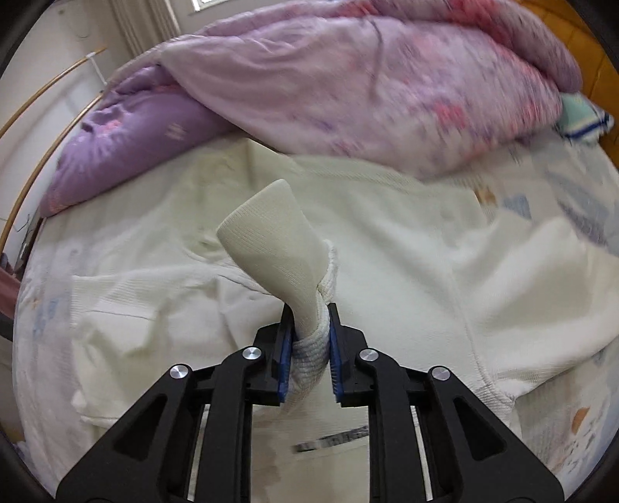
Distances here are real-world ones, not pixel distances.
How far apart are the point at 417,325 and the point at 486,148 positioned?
24.5 centimetres

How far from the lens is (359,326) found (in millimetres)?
169

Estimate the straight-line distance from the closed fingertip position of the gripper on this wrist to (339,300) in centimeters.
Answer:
5.6

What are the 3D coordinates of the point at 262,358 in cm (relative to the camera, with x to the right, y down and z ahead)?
(-1.6, 3.6, 7.2)

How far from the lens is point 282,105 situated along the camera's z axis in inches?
10.61

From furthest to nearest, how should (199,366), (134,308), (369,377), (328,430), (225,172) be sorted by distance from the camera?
(225,172), (134,308), (199,366), (328,430), (369,377)

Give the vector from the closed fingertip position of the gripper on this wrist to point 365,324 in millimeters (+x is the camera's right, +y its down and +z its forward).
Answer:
(43, 22, 39)

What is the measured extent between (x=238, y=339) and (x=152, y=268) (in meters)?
0.143

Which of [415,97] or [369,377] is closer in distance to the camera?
[369,377]

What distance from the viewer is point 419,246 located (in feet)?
0.628

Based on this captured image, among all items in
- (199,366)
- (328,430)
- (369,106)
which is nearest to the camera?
(328,430)

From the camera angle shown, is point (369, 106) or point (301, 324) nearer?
point (301, 324)

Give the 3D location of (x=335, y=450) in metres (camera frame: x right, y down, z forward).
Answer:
(0.019, 0.146, 0.125)

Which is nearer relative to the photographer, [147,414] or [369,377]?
[147,414]

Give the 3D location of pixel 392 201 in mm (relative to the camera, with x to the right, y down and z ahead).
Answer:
(81, -46, 217)

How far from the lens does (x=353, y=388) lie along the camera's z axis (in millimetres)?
62

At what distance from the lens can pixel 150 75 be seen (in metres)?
0.400

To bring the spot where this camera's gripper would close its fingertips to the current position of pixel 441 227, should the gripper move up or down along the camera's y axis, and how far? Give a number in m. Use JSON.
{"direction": "up", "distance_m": 0.055}

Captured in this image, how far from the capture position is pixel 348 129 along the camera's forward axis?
0.245 metres

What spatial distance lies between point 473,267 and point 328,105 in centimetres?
24.2

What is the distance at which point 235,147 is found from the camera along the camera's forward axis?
29.5cm

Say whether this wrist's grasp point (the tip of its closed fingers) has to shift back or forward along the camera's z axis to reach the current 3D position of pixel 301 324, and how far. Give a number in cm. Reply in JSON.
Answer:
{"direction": "back", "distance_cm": 3.5}

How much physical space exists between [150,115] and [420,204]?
1.488 ft

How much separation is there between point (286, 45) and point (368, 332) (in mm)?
370

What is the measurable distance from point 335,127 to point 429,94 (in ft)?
0.415

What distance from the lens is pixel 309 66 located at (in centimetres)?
25.0

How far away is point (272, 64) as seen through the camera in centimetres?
25.6
